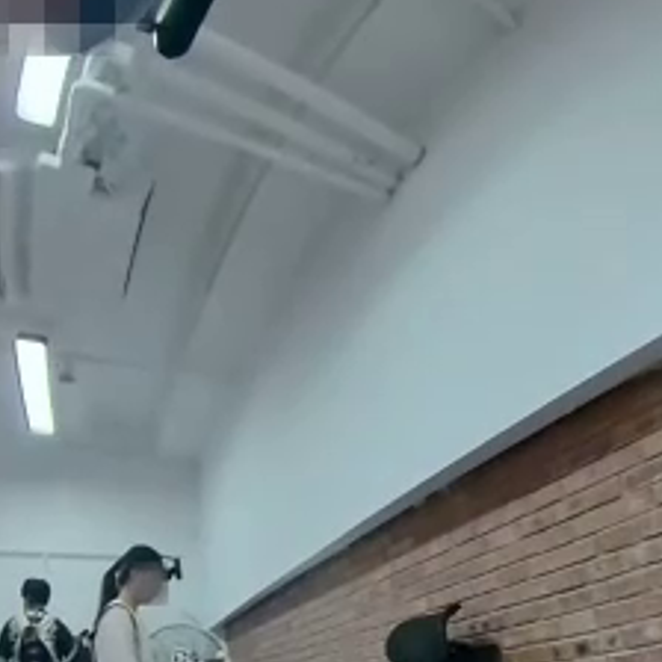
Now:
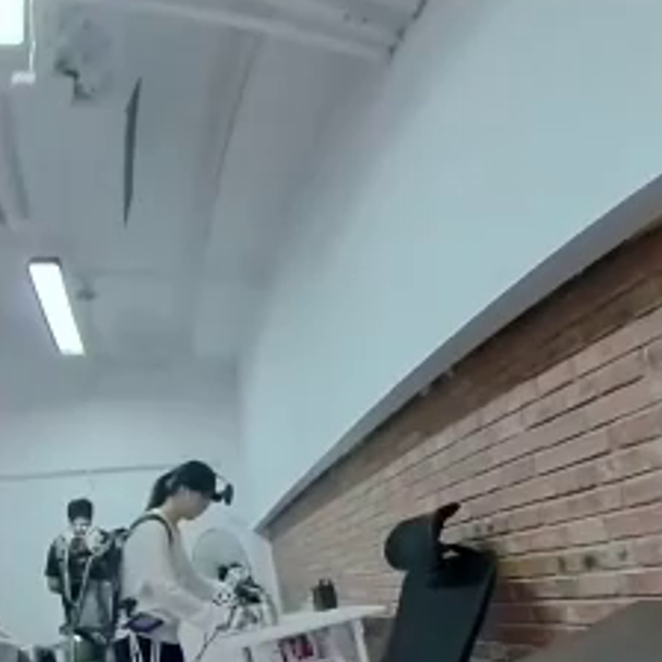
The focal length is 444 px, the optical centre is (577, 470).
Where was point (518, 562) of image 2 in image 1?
[514, 655]
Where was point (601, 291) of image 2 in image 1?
[585, 427]
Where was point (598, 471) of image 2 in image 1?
[587, 572]
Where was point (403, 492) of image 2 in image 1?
[392, 594]
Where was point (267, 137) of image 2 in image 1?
[262, 251]
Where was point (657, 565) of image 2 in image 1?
[642, 647]
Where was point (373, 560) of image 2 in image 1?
[359, 659]
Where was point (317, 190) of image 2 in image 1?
[308, 308]
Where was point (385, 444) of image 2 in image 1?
[373, 550]
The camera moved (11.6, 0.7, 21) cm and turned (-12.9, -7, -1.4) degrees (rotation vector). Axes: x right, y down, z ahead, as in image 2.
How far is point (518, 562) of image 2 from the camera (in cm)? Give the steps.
Same point in image 1: (514, 655)
Lens distortion: too large to triangulate
Depth by eye ~ 112.4 cm
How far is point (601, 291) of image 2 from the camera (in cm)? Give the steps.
Same point in image 1: (585, 427)
Lens distortion: too large to triangulate
Depth by eye ~ 88.7 cm
